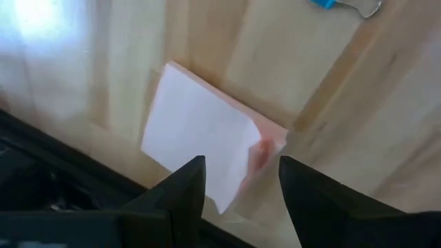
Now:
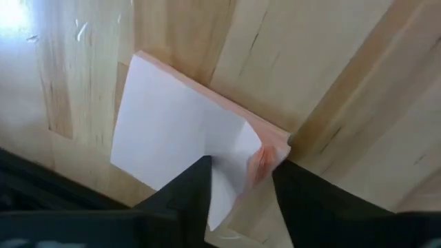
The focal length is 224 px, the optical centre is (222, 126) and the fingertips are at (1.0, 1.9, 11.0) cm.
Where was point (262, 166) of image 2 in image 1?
[262, 155]
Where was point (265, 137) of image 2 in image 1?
[265, 132]
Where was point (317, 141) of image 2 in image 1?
[307, 134]
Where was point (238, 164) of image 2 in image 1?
[243, 151]
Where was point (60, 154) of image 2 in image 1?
[97, 142]
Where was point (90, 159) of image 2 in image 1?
[121, 147]
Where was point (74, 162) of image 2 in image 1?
[107, 149]
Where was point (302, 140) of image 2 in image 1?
[295, 132]
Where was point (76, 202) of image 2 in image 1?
[106, 182]
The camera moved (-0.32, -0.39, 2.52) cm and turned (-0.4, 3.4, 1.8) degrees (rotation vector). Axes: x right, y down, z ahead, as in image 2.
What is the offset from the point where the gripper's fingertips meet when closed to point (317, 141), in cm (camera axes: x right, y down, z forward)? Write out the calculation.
In image 1: (307, 134)
Lens distortion: small
Corrected for the turn = (307, 134) rotated by (0.4, -3.4, -1.8) degrees = (292, 130)
Parallax in x = 292 - 317 = -25 px
Pixels from centre = 292 - 222 = 70 px
Depth = (focal length · move right - pixels from centre · move ahead) / parallax = (224 · (-0.32) - 70 · 2.52) / (-25) = (-71.68 - 176.4) / (-25) = -248.08 / (-25) = 9.9 cm
Right of the camera = (x - centre x) · depth / focal length = (317 - 222) · 9.9 / 224 = 4.2 cm
Down from the camera = (y - centre y) · depth / focal length = (141 - 126) · 9.9 / 224 = 0.7 cm
From the fingertips = (right, down, depth) - fingertips = (4.2, 0.7, 9.9) - (1.0, 1.9, 11.0) = (3.2, -1.2, -1.1) cm
If I closed now, would that point be between the fingertips? maybe
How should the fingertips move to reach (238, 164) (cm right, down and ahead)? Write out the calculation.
In image 1: (243, 151)
Lens distortion: small
Corrected for the turn = (243, 151) rotated by (0.4, -3.4, -1.8) degrees = (230, 149)
Parallax in y = 149 - 164 = -15 px
Pixels from centre = 149 - 126 = 23 px
Depth = (focal length · move down - pixels from centre · move ahead) / parallax = (224 · (-0.39) - 23 · 2.52) / (-15) = (-87.36 - 57.96) / (-15) = -145.32 / (-15) = 9.7 cm
Right of the camera = (x - centre x) · depth / focal length = (238 - 222) · 9.7 / 224 = 0.7 cm
Down from the camera = (y - centre y) · depth / focal length = (164 - 126) · 9.7 / 224 = 1.6 cm
From the fingertips = (right, down, depth) - fingertips = (0.7, 1.6, 9.7) - (1.0, 1.9, 11.0) = (-0.3, -0.3, -1.3) cm
If I closed now, would that point be between the fingertips? yes
